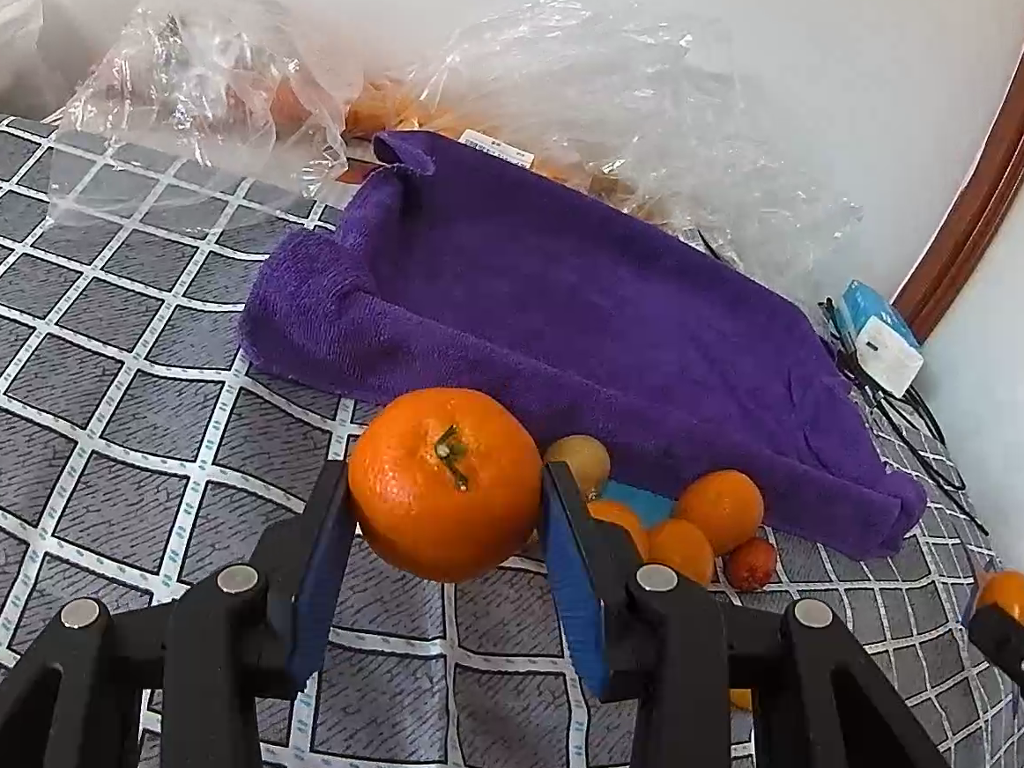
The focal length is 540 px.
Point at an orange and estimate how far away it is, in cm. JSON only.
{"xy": [446, 471], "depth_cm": 9.9}
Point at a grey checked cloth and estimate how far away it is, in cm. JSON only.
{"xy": [1, 416], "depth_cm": 13.5}
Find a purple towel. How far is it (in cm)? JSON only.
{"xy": [465, 269], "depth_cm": 29.1}
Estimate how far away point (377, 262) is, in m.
0.227
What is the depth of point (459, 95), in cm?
39.3
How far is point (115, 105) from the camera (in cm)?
24.8
